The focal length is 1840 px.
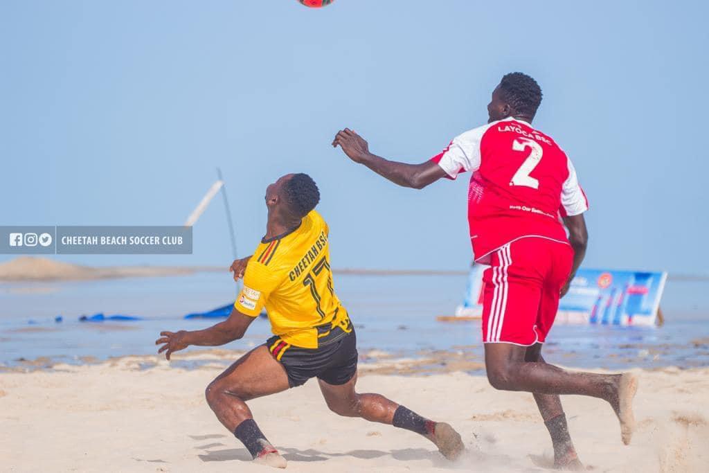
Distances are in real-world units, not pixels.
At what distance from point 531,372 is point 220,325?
2042 mm

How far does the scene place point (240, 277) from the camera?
11.2 metres

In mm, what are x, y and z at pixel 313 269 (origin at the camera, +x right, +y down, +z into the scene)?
(-236, 187, 10570)

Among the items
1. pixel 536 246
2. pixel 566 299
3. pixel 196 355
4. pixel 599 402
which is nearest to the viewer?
pixel 536 246

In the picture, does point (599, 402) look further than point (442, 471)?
Yes

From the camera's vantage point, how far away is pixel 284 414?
15.1 meters

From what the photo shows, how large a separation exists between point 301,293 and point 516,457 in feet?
6.91

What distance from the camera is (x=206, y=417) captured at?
48.5ft

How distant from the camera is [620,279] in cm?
3391

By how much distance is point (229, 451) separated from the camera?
12.0 metres

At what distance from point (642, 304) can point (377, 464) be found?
23206mm

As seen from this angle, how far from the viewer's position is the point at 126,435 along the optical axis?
1312 cm

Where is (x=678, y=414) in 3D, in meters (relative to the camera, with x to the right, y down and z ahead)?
(2.14, 1.18, 12.19)

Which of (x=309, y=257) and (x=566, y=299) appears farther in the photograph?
(x=566, y=299)

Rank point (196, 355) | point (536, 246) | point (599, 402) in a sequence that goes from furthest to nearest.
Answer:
1. point (196, 355)
2. point (599, 402)
3. point (536, 246)

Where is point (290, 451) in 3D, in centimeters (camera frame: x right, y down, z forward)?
(-42, 142, 1220)

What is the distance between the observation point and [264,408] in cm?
1557

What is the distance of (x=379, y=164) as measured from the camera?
945 centimetres

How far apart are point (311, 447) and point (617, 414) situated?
12.5 feet

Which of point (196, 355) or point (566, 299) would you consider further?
point (566, 299)

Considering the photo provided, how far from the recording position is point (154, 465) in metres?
10.7

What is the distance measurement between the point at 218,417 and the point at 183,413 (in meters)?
4.46

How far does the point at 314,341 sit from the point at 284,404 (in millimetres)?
5510
